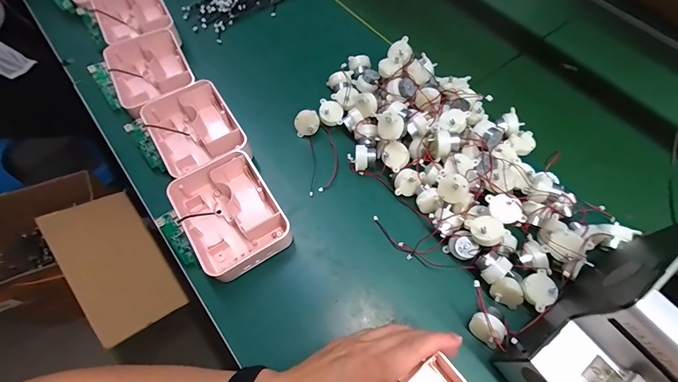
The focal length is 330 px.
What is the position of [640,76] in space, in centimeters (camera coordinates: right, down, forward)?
(63.4, -24.0, 70.3)

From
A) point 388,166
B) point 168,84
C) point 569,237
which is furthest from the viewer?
point 168,84

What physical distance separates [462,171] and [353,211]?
0.136 meters

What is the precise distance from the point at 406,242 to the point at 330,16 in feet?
1.509

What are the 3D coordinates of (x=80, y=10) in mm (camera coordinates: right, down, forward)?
(-385, -269, 498)

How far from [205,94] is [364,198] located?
25.7 cm

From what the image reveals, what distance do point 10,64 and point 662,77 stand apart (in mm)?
1378

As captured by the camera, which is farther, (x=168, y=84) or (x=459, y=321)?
(x=168, y=84)

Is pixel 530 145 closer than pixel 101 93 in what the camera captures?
Yes

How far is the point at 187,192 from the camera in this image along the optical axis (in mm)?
396

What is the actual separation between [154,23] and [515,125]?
534 millimetres

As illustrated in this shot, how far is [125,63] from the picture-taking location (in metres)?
0.476

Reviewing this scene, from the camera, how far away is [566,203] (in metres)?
0.388

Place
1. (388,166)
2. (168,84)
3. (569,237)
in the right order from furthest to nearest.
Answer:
1. (168,84)
2. (388,166)
3. (569,237)

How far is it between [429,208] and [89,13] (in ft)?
1.870

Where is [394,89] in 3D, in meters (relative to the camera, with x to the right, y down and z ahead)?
(0.073, -0.132, 0.438)

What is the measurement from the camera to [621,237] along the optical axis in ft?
1.207

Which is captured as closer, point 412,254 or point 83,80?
point 412,254

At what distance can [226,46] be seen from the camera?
549 millimetres

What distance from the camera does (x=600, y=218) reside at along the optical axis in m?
0.398

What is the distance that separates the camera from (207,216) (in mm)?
394

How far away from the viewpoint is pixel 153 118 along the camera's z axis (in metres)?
0.433

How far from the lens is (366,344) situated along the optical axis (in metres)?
0.287
